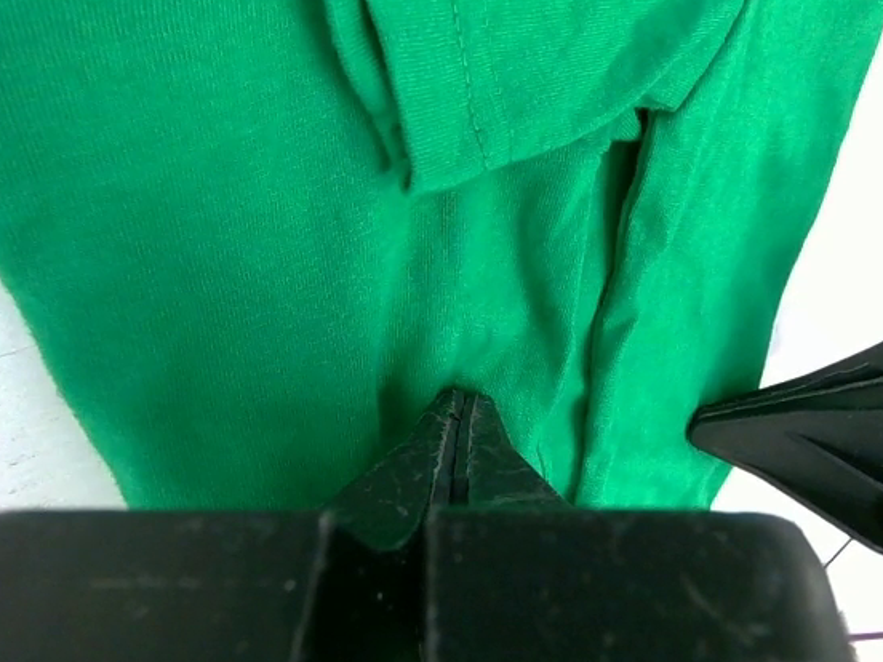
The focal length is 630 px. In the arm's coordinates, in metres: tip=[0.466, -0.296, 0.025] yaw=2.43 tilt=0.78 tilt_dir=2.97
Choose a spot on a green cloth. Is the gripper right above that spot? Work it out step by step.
Green cloth: pixel (311, 187)
Where the gripper would land: (460, 403)
Error right in the image ≈ -0.030 m
Error up in the image ≈ 0.058 m
Image right, in the arm's axes = (cos(yaw), sin(yaw)) = (cos(2.43), sin(2.43)) = (-0.757, 0.653)
Image up, in the arm's axes = (-sin(yaw), cos(yaw)) = (-0.653, -0.757)
Move = error right × image right + error up × image up = -0.030 × (-0.757, 0.653) + 0.058 × (-0.653, -0.757) = (-0.015, -0.063) m
Goal = tip + move = (0.466, -0.296) + (-0.015, -0.063) = (0.451, -0.359) m
Length of the move = √((-0.015)² + (-0.063)²) = 0.065 m
Lined up (within 0.02 m)? 0.065 ≥ 0.02, so no
